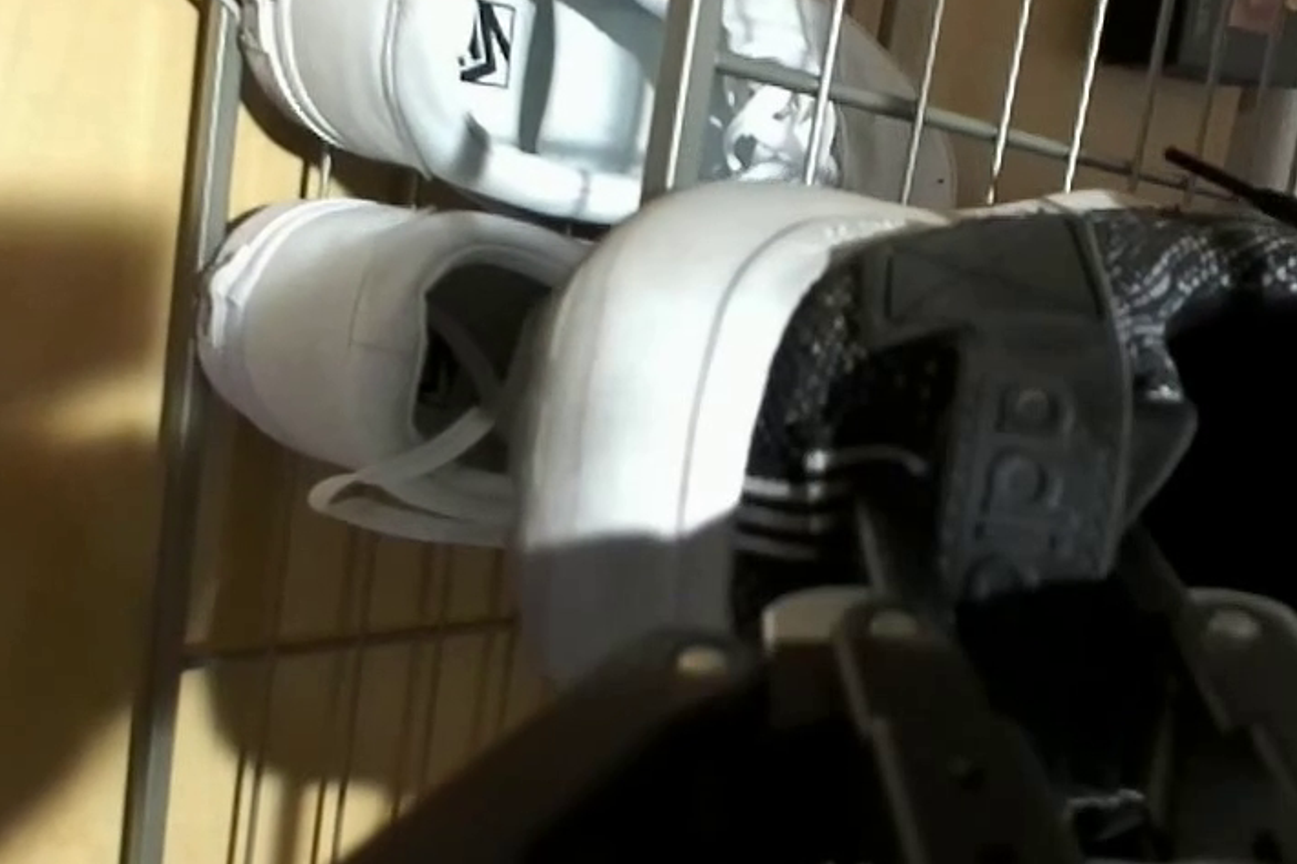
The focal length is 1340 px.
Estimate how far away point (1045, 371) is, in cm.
13.8
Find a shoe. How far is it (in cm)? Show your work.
Location: (373, 302)
Endpoints: (329, 513), (410, 210)
Apparent span = sqrt((410 - 329)^2 + (513 - 210)^2) = 314 px
Actual span: about 8.5 cm
Distance from the camera = focal length * actual span / apparent span = 1340 * 8.5 / 314 = 36.3 cm
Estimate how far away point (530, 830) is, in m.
0.098
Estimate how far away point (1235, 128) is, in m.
0.851
